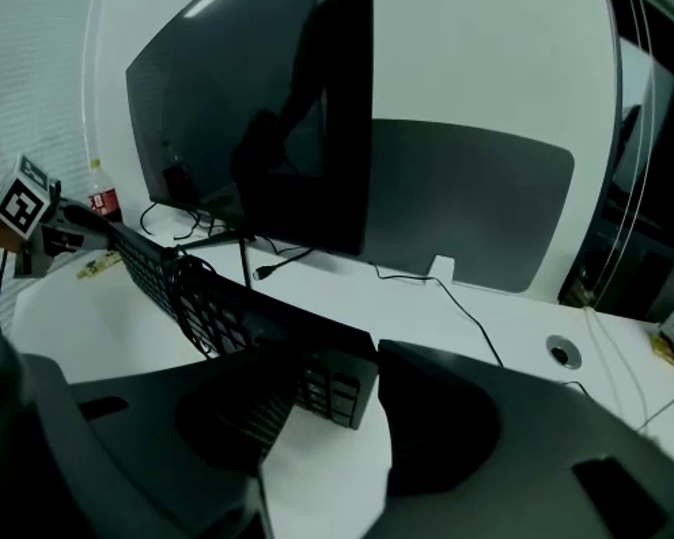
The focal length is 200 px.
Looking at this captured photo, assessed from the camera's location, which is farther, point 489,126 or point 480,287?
point 480,287

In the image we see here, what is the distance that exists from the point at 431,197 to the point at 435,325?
0.18 metres

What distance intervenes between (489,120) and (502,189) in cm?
9.3

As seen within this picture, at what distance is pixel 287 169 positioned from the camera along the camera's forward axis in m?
0.21

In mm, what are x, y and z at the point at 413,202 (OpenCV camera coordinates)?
(115, -97, 286)

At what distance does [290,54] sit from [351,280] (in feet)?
1.06

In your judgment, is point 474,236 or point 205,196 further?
point 205,196

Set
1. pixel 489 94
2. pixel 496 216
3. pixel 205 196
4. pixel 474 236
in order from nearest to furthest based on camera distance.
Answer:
1. pixel 489 94
2. pixel 496 216
3. pixel 474 236
4. pixel 205 196

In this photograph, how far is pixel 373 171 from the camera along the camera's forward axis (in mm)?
284

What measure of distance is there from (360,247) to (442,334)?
162 mm

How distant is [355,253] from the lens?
0.24 metres

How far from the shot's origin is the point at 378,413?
181mm

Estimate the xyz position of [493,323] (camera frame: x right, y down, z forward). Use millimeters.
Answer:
(231, 86, 263)

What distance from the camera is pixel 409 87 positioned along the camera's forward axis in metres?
0.20

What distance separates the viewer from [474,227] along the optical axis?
0.871ft

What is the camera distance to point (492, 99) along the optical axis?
17.0 cm

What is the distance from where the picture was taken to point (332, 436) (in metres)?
0.17

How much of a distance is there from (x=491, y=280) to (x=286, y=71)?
405 millimetres

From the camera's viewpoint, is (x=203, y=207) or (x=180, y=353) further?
(x=203, y=207)

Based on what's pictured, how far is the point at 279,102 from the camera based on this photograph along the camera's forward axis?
0.17 metres

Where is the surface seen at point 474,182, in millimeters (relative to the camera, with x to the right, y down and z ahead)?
(187, -113, 233)

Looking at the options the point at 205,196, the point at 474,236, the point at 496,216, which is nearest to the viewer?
the point at 496,216

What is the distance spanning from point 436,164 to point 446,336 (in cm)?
23.1
